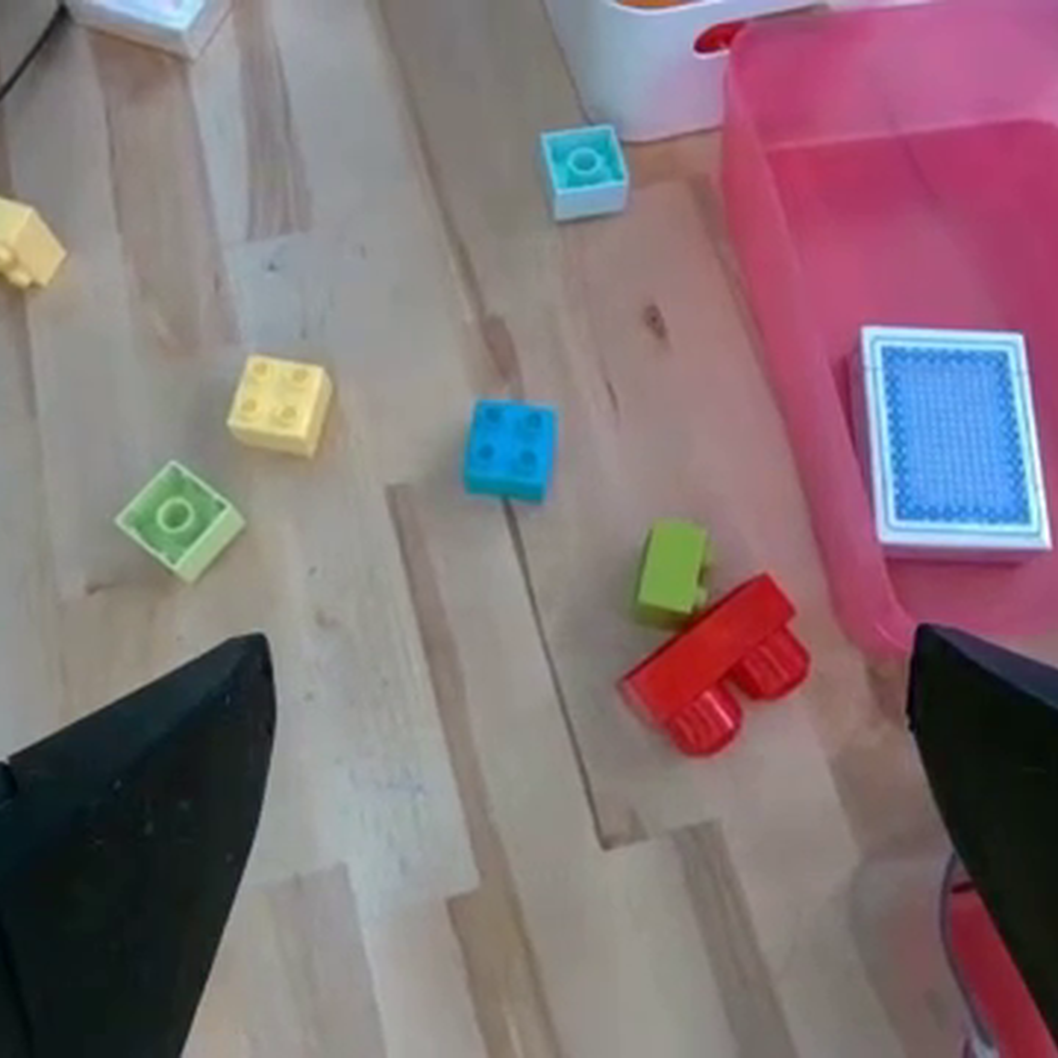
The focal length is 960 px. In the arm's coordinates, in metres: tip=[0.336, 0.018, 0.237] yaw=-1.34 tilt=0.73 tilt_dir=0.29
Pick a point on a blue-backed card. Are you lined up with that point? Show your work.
Blue-backed card: pixel (950, 436)
Spot straight below the gripper: (594, 822)
Gap right in the image ≈ 0.140 m
Gap up in the image ≈ 0.140 m
Image right, in the arm's axes = (cos(yaw), sin(yaw)) = (cos(-1.34), sin(-1.34)) = (0.229, -0.973)
Image up, in the arm's axes = (-sin(yaw), cos(yaw)) = (0.973, 0.229)
Move = gap right × image right + gap up × image up = 0.140 × (0.229, -0.973) + 0.140 × (0.973, 0.229) = (0.168, -0.104) m
Goal = tip + move = (0.336, 0.018) + (0.168, -0.104) = (0.504, -0.086) m
Length of the move = √(0.168² + (-0.104)²) = 0.198 m
Lined up (within 0.02 m)? 0.198 ≥ 0.02, so no
